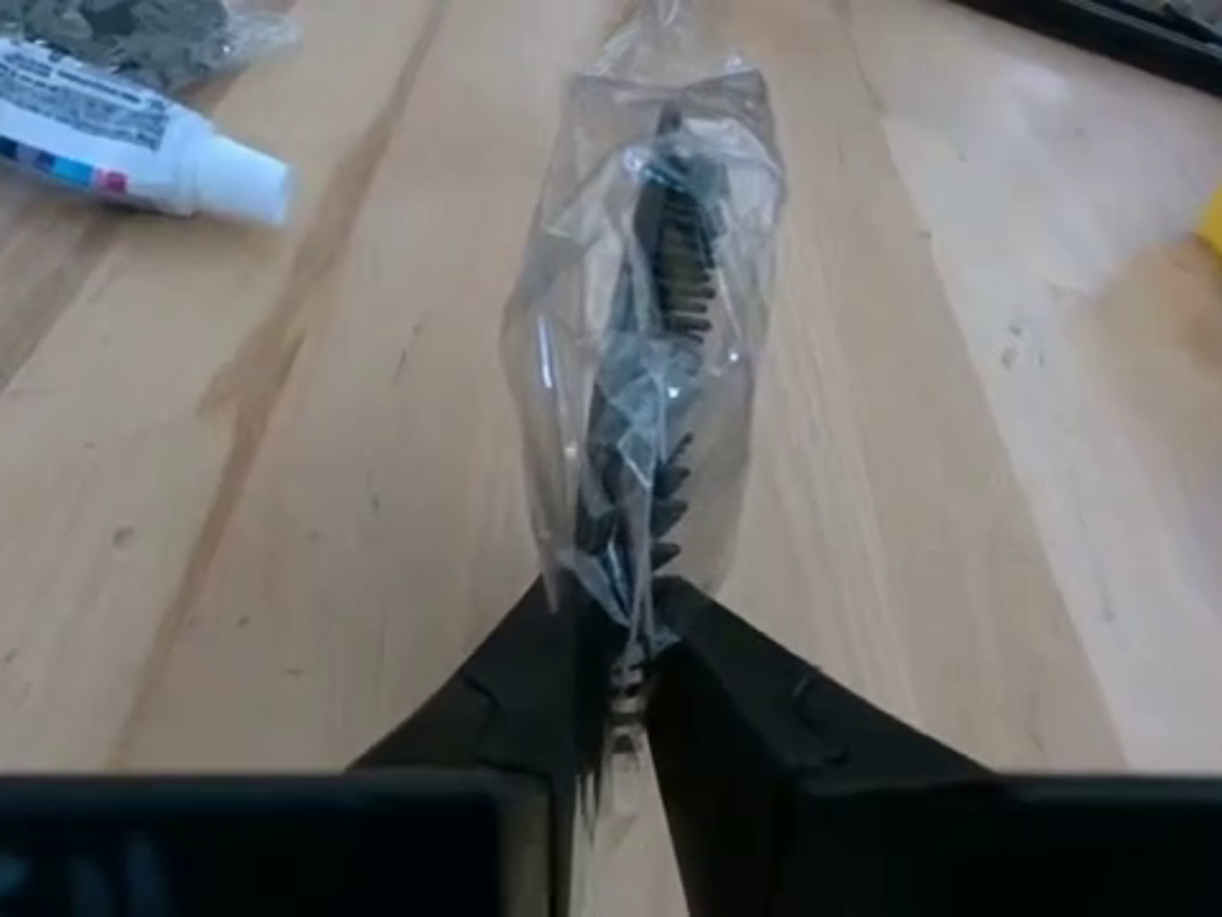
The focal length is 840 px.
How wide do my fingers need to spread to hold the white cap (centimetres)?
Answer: 1.5 cm
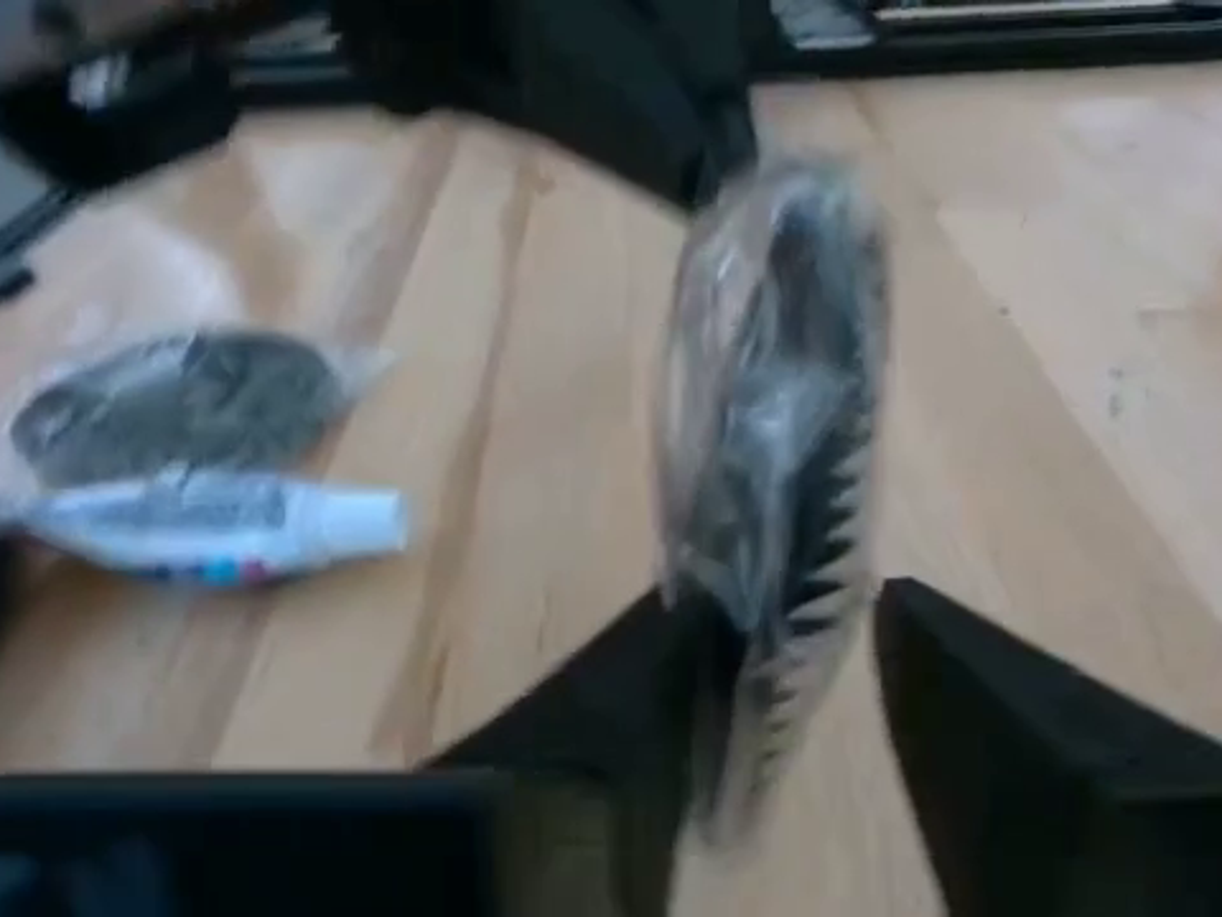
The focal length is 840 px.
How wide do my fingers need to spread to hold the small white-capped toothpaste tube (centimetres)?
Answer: 2.9 cm
